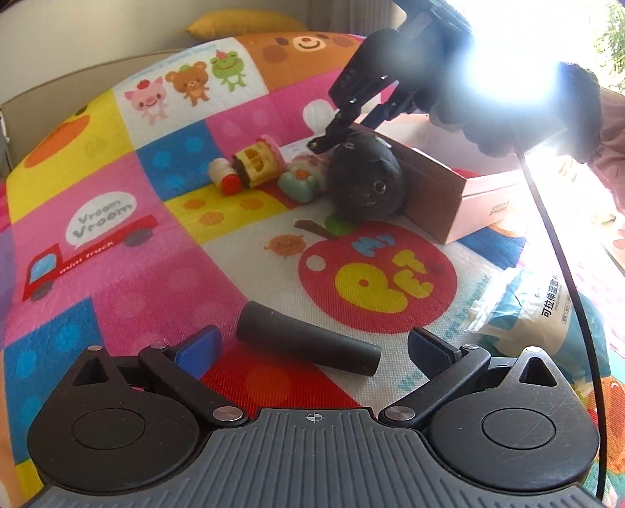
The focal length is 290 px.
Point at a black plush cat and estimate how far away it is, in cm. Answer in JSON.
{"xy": [365, 181], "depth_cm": 24.6}
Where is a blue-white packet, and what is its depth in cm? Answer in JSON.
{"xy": [543, 312], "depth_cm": 13.6}
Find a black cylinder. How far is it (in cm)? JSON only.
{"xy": [308, 341], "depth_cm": 14.3}
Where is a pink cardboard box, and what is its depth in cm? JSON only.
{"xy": [486, 195], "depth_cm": 24.7}
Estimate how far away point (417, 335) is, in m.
0.127
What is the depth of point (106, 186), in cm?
27.0
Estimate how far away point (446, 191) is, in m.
0.233
